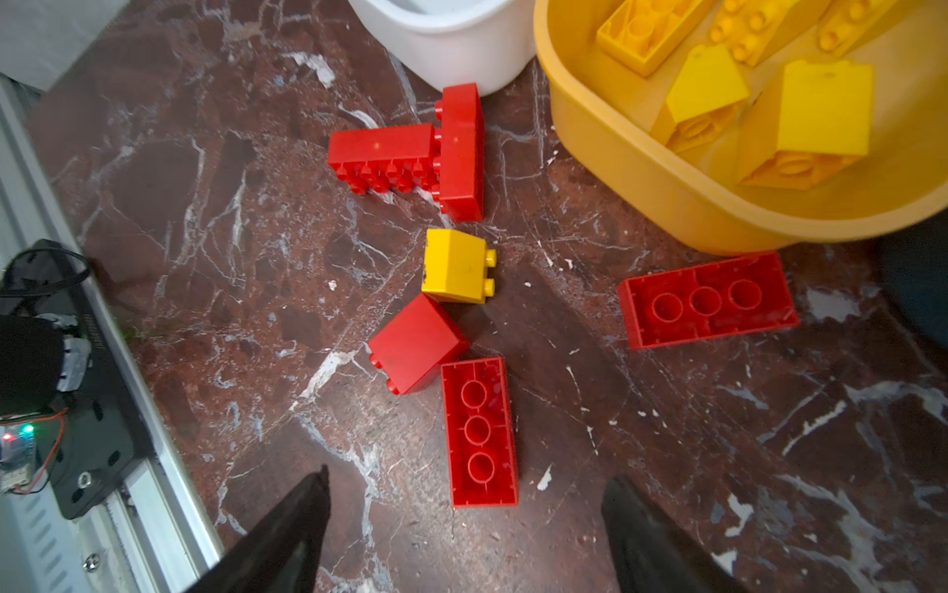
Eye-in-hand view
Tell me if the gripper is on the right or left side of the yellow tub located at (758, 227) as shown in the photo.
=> left
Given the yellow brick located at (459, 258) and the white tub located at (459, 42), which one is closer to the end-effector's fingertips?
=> yellow brick
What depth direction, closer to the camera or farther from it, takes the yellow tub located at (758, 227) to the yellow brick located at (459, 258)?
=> farther
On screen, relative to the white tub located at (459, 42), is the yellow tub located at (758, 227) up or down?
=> down
